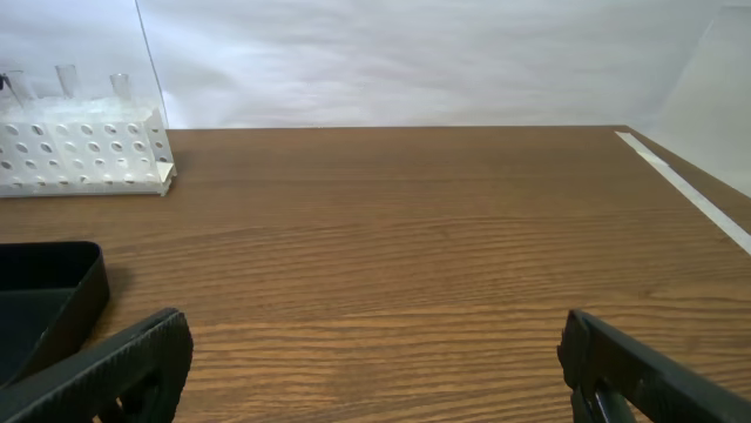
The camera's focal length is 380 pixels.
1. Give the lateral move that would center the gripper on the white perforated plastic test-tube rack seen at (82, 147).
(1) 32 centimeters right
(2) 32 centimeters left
2
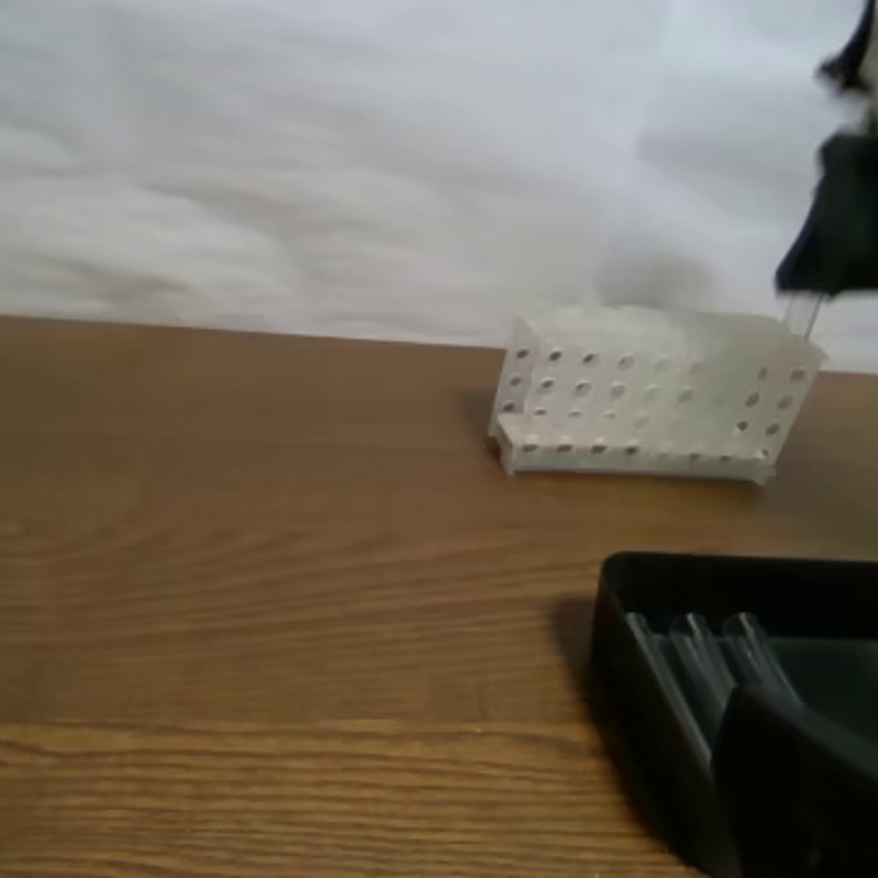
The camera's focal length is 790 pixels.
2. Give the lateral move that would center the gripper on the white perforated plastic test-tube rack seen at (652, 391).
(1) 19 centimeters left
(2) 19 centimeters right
2
